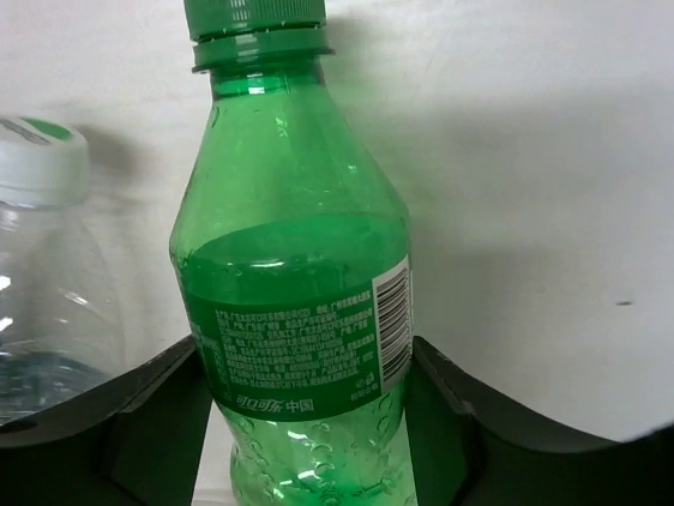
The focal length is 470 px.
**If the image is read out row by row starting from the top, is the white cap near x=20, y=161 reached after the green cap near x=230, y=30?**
yes

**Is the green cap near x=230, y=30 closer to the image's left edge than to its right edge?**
yes

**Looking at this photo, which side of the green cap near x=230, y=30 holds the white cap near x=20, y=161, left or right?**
left

